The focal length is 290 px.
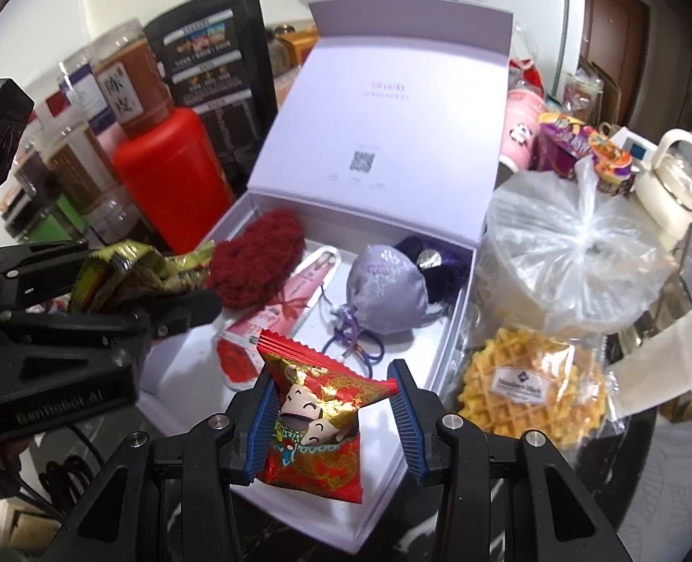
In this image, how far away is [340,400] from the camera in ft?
0.27

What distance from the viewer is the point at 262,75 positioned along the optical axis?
0.792 feet

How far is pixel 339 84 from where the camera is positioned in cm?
24.5

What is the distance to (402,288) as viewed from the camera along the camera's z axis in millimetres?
188

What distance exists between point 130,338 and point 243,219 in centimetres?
21.0

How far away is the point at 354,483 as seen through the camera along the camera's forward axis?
0.09 m

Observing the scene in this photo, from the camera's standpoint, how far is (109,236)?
222 millimetres

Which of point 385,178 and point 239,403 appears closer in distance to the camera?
point 239,403

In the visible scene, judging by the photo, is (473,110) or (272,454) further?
(473,110)

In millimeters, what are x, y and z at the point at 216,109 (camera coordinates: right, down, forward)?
(-141, -192, 257)

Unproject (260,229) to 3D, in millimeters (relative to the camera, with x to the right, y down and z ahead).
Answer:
(-74, -45, 242)

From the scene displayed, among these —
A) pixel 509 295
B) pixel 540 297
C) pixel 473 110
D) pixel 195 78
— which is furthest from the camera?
pixel 195 78

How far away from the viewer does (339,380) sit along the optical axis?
0.289 ft

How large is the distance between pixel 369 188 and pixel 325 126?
8.2 centimetres

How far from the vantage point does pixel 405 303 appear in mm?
190

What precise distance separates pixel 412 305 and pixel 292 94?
0.25 metres

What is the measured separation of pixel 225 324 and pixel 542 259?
9.97 inches
